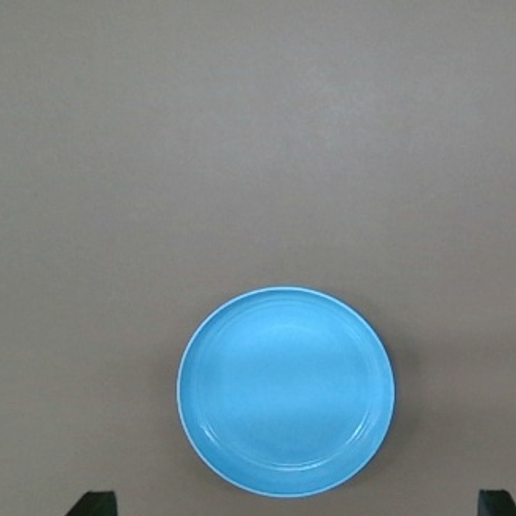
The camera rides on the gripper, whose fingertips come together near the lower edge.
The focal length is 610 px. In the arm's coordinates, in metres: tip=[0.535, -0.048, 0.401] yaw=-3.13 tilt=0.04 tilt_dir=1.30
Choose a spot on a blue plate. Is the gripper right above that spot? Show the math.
Blue plate: pixel (286, 374)
Going straight down, the gripper lands at: (332, 282)
Error right in the picture ≈ -0.045 m
Error up in the picture ≈ -0.086 m
Picture right, in the arm's axes = (cos(yaw), sin(yaw)) = (cos(-3.13), sin(-3.13)) = (-1.000, -0.012)
Picture up, in the arm's axes = (-sin(yaw), cos(yaw)) = (0.012, -1.000)
Move = error right * picture right + error up * picture up = -0.045 * (-1.000, -0.012) + (-0.086) * (0.012, -1.000) = (0.044, 0.087) m
Goal = tip + move = (0.535, -0.048) + (0.044, 0.087) = (0.579, 0.039) m
Length of the move = sqrt(0.044^2 + 0.087^2) = 0.097 m
Lined up (within 0.02 m)? 0.097 >= 0.02, so no
